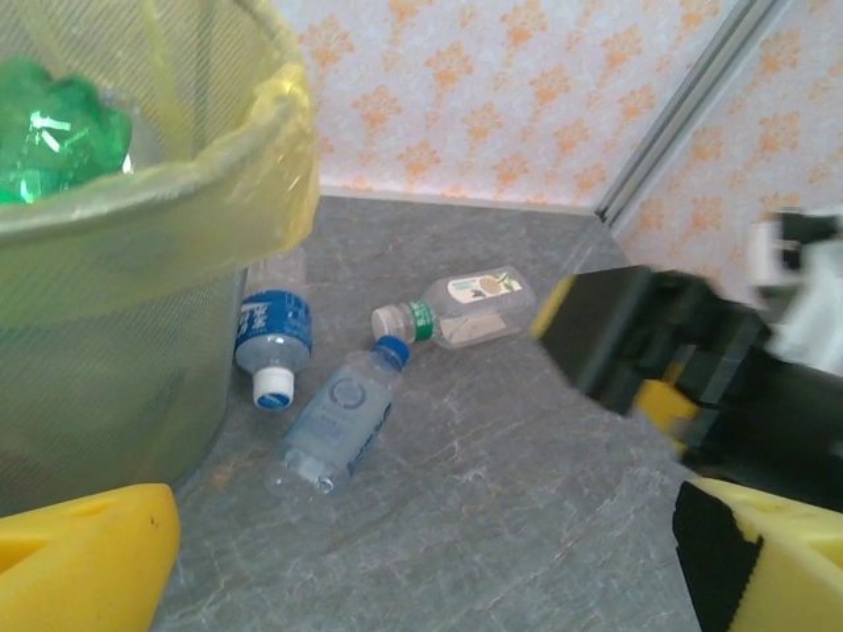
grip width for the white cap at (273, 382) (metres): 0.03
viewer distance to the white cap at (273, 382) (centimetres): 40
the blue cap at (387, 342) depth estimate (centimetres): 45
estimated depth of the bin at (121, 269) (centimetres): 16
